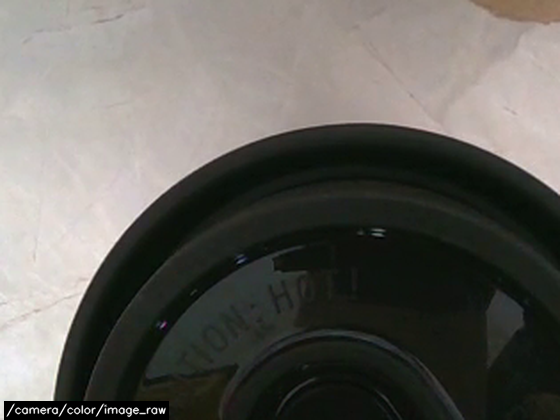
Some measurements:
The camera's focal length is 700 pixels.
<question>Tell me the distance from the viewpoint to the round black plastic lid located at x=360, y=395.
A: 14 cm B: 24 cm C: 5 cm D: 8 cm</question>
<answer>D</answer>
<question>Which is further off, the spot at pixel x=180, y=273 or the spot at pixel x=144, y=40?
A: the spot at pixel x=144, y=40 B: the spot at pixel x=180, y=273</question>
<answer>A</answer>
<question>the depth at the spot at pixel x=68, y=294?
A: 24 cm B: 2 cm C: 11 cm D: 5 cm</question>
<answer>A</answer>
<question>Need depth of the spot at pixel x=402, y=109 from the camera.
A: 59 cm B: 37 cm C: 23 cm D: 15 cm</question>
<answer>C</answer>
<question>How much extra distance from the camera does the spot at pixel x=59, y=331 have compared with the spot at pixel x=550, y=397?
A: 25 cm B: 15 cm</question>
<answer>B</answer>
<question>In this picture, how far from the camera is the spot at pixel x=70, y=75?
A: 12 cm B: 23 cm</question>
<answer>B</answer>
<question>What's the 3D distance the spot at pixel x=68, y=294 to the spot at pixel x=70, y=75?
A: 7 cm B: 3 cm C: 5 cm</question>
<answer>A</answer>
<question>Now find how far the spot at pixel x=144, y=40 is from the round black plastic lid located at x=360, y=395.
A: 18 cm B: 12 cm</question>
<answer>A</answer>
